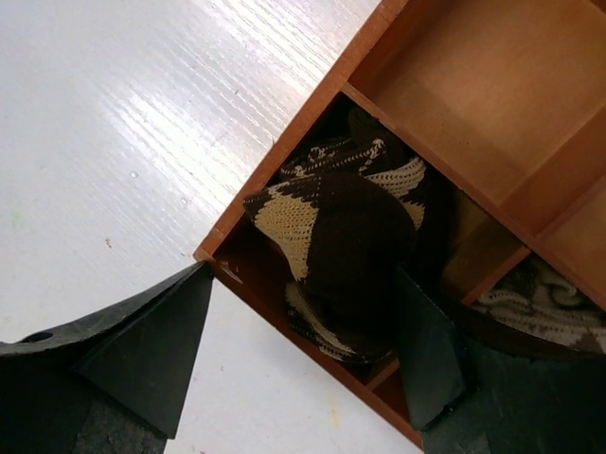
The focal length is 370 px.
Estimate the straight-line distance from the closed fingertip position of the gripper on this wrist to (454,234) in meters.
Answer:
0.075

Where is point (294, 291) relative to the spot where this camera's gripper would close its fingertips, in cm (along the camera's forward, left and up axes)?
(0.3, 0.2, -0.9)

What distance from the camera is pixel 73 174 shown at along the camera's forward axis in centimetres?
20.8

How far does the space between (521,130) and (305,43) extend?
100mm

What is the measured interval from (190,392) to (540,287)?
20.0 cm

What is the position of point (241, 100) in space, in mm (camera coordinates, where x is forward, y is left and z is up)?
(178, 33, 60)

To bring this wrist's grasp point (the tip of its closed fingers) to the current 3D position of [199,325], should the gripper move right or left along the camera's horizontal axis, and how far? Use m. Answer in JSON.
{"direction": "left", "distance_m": 0.035}

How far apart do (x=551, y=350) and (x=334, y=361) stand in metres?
0.095

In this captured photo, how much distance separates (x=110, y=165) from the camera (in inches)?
7.93

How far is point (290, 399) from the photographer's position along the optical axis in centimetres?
21.4

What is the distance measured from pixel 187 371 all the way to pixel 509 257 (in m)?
0.114

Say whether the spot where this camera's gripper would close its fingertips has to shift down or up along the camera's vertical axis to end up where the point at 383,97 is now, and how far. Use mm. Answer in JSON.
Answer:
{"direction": "up", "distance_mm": 74}

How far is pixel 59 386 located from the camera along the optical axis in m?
0.061

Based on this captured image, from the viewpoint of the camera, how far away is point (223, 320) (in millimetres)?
210

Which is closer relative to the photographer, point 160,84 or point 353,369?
point 353,369

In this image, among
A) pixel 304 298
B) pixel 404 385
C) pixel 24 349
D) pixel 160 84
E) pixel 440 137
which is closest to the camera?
pixel 24 349

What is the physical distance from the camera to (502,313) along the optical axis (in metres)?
0.127

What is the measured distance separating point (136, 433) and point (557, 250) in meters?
0.173

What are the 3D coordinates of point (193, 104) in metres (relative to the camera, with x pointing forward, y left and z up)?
(0.183, 0.058, 0.060)

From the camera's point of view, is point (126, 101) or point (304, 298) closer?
point (304, 298)

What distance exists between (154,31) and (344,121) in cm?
11.2

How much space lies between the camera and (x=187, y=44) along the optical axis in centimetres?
17.7

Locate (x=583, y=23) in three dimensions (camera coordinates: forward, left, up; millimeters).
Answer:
(142, -105, 78)

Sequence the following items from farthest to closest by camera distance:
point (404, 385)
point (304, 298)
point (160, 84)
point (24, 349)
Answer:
point (160, 84), point (304, 298), point (404, 385), point (24, 349)

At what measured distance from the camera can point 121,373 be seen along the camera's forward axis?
80mm

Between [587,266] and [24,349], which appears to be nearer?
[24,349]

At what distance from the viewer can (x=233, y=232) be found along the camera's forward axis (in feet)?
0.487
